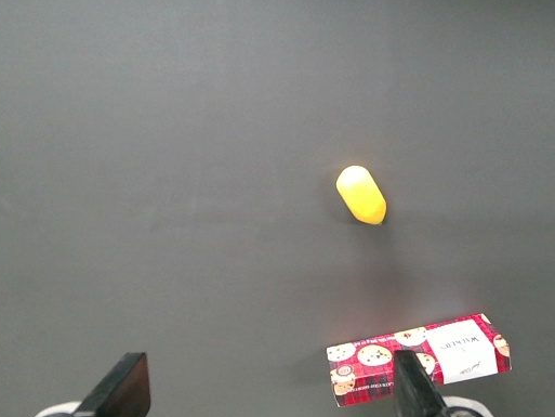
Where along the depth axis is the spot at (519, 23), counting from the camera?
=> About 523 mm from the camera.
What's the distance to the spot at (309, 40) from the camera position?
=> Somewhere near 538 mm.
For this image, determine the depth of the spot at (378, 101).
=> It's about 549 mm away.
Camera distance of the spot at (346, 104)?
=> I'd estimate 552 mm.
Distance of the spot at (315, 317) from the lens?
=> 613 mm from the camera.
